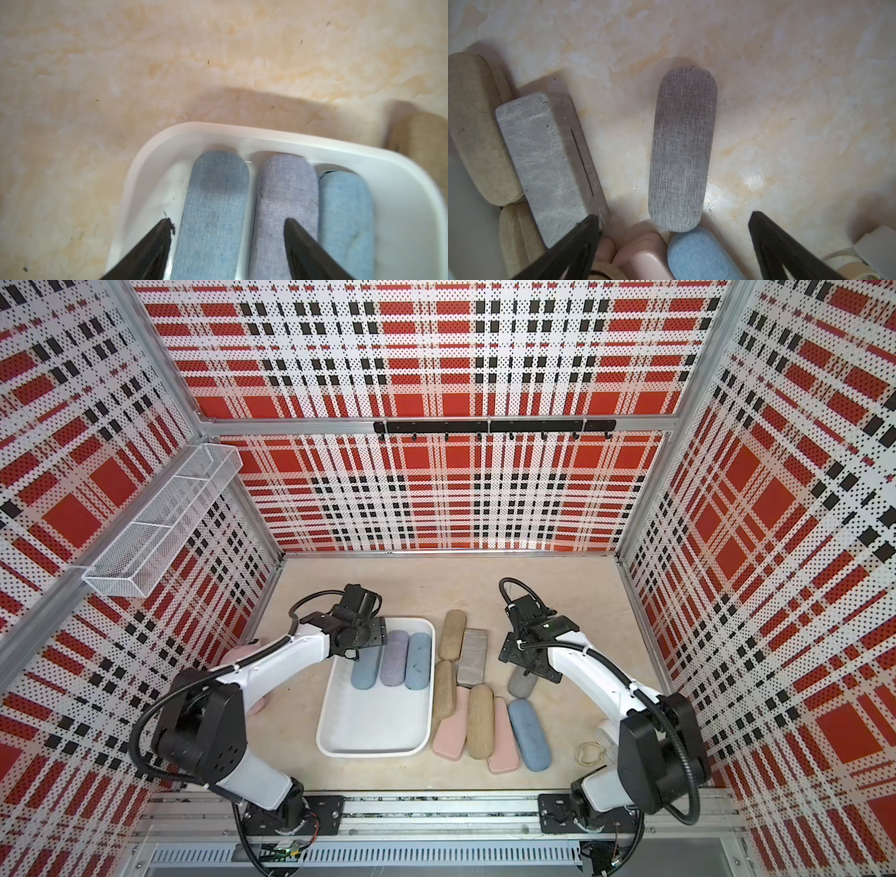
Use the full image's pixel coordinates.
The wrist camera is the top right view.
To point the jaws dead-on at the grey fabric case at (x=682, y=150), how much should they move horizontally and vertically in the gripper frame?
Right: 0.8 cm and up: 0.8 cm.
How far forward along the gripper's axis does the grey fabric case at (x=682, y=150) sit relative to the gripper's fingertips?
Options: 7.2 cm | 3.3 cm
7.2 cm
